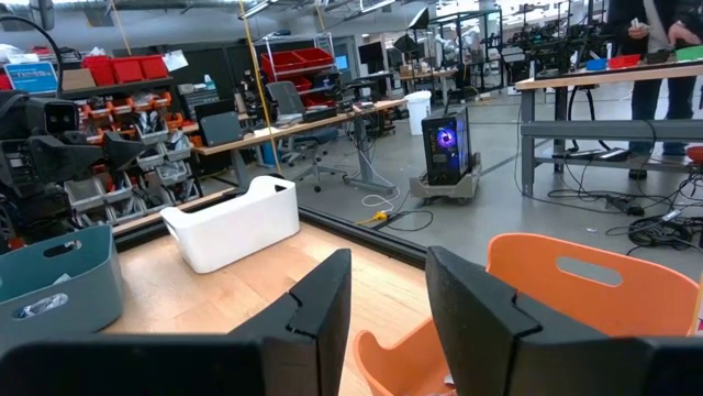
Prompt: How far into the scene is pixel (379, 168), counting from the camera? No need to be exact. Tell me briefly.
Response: 13 feet from the camera.

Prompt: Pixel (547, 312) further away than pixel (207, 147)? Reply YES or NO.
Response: NO

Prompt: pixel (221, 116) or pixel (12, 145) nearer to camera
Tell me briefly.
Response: Closer: pixel (12, 145)

